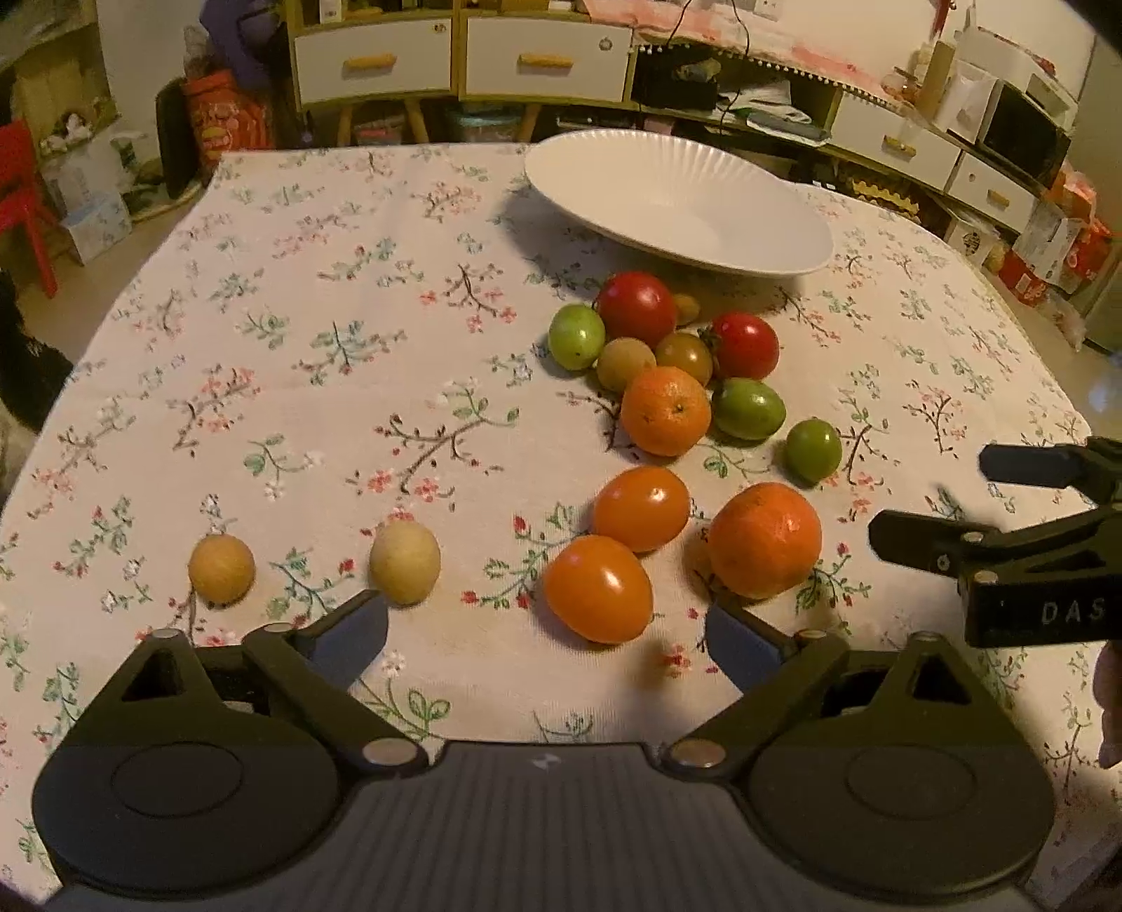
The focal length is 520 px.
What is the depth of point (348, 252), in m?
0.285
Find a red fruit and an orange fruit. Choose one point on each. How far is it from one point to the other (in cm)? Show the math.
Red fruit: at (632, 302), depth: about 23.5 cm
Orange fruit: at (664, 413), depth: about 19.8 cm
Offset in the image plane: about 5.8 cm
Depth offset = 23.5 - 19.8 = 3.7 cm
Straight-line distance = sqrt(offset in the image plane^2 + depth offset^2) = sqrt(5.8^2 + 3.7^2) = 6.9 cm
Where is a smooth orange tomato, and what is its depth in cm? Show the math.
Position in the image: (597, 587)
Edge pixels: (561, 551), (641, 631)
Span in the image = sqrt((641 - 561)^2 + (631 - 551)^2) = 113 px
Actual span: about 3.7 cm
Distance = focal length * actual span / span in the image = 520 * 3.7 / 113 = 17.0 cm
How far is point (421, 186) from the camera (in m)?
0.335
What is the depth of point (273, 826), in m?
0.041
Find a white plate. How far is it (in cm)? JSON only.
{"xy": [675, 198], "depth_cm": 34.0}
